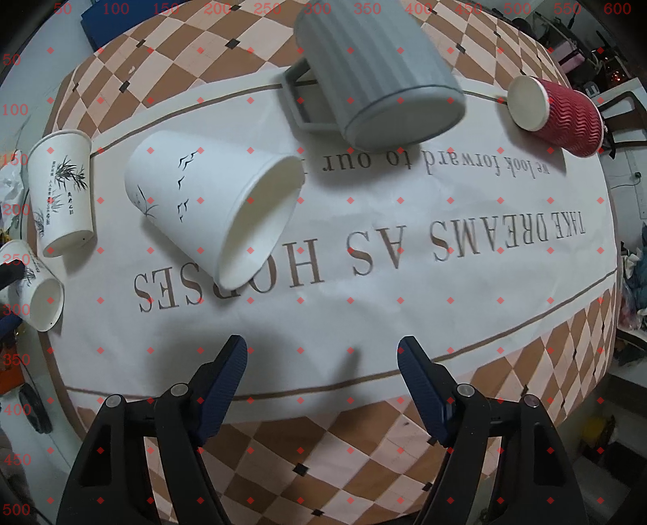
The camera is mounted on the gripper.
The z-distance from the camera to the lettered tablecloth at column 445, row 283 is 163 millimetres.
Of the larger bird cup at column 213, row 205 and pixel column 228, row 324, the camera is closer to the larger bird cup at column 213, row 205.
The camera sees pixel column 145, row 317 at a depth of 149 millimetres.
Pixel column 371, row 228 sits 157 millimetres from the camera.
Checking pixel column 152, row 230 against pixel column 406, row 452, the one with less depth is pixel column 152, row 230.
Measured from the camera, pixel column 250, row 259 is 137 millimetres away.
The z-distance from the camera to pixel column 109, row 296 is 145 millimetres.
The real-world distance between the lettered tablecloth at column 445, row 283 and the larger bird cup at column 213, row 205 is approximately 154 millimetres.
